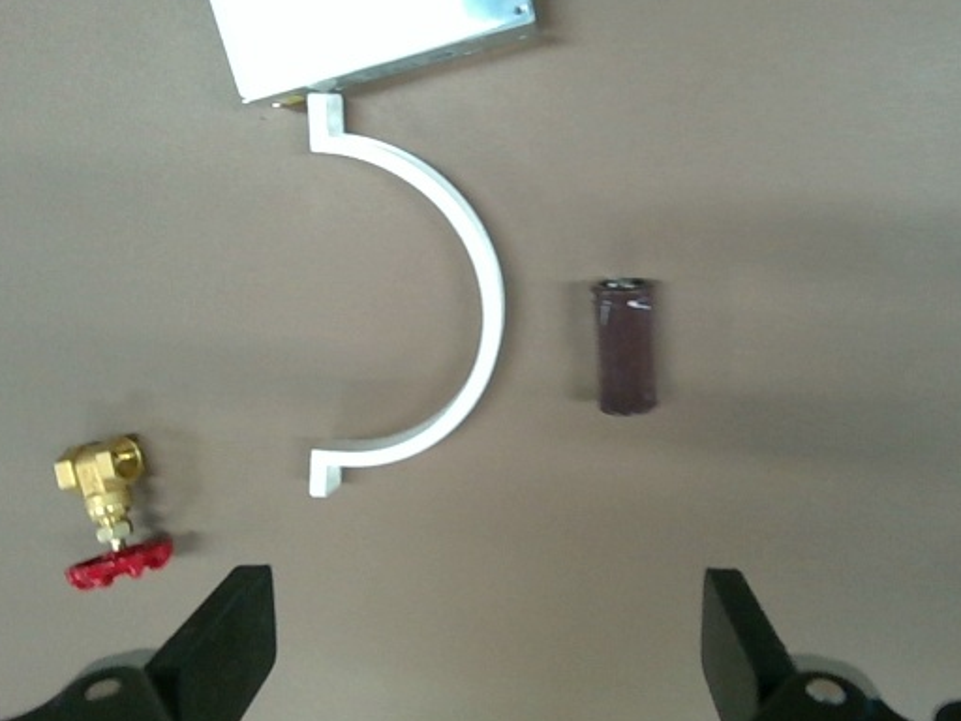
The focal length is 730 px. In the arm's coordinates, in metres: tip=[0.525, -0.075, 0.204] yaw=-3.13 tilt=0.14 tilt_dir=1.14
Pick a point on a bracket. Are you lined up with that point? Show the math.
Bracket: at (492, 306)
Going straight down, the gripper lands at: (538, 364)
Offset right in the image ≈ -0.020 m
Offset up in the image ≈ 0.034 m
Image right, in the arm's axes = (cos(yaw), sin(yaw)) = (cos(-3.13), sin(-3.13)) = (-1.000, -0.012)
Image up, in the arm's axes = (-sin(yaw), cos(yaw)) = (0.012, -1.000)
Move = offset right × image right + offset up × image up = -0.020 × (-1.000, -0.012) + 0.034 × (0.012, -1.000) = (0.020, -0.034) m
New position = tip + move = (0.525, -0.075) + (0.020, -0.034) = (0.545, -0.109) m
Length of the move = √(0.020² + (-0.034)²) = 0.039 m
Lined up (within 0.02 m)? 0.039 ≥ 0.02, so no
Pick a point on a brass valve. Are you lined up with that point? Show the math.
Brass valve: at (106, 496)
Going straight down, the gripper lands at: (538, 364)
Offset right in the image ≈ -0.230 m
Offset up in the image ≈ -0.067 m
Image right, in the arm's axes = (cos(yaw), sin(yaw)) = (cos(-3.13), sin(-3.13)) = (-1.000, -0.012)
Image up, in the arm's axes = (-sin(yaw), cos(yaw)) = (0.012, -1.000)
Move = offset right × image right + offset up × image up = -0.230 × (-1.000, -0.012) + (-0.067) × (0.012, -1.000) = (0.229, 0.070) m
New position = tip + move = (0.525, -0.075) + (0.229, 0.070) = (0.754, -0.005) m
Length of the move = √(0.229² + 0.070²) = 0.239 m
Lined up (within 0.02 m)? 0.239 ≥ 0.02, so no
